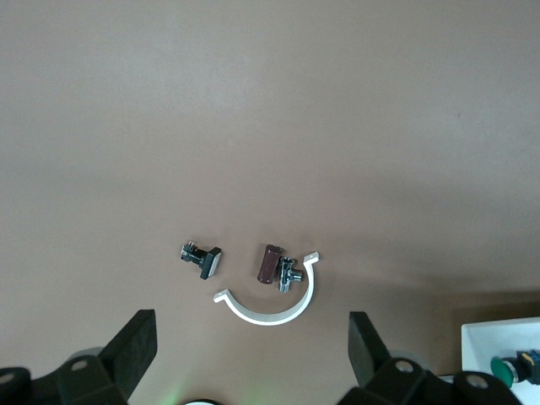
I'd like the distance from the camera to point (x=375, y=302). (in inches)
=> 22.5
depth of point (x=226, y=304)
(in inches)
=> 23.4
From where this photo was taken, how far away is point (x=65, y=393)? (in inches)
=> 3.7
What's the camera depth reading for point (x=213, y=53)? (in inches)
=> 19.4
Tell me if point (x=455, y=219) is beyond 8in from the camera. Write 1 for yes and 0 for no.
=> 1
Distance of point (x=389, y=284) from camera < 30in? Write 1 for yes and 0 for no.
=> 1
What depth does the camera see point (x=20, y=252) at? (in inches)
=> 23.6
